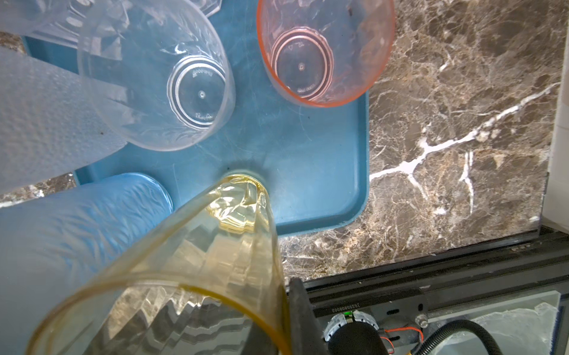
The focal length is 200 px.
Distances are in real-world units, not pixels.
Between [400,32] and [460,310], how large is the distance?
0.321 metres

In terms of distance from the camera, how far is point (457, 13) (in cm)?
18.5

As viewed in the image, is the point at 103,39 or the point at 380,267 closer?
the point at 103,39

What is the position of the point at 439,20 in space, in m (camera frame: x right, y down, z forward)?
(0.143, -0.135, 0.185)

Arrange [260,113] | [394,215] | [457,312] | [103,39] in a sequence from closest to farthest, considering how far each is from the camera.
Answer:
[103,39] < [260,113] < [394,215] < [457,312]

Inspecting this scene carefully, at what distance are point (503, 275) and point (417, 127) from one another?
226mm

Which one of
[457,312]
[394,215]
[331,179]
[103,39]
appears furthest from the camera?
[457,312]

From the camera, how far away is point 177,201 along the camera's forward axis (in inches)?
7.89

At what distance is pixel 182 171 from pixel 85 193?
0.071m

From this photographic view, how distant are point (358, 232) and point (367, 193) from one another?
5.1 centimetres

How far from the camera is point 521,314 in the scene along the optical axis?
270 millimetres

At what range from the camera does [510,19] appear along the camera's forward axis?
190mm

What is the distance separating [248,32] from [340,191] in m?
0.162

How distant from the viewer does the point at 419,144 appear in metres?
0.211

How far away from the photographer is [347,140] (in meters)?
0.200

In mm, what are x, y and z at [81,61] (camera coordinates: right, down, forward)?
(-100, -54, 99)

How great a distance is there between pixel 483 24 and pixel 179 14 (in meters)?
0.262

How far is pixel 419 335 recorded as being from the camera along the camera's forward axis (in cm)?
25.2

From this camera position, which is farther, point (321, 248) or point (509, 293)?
point (509, 293)

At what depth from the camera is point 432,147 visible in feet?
0.701

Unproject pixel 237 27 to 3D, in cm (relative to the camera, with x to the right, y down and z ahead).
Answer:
(-4.0, -11.8, 16.9)

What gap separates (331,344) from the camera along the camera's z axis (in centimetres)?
23.3

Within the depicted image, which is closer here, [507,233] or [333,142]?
[333,142]
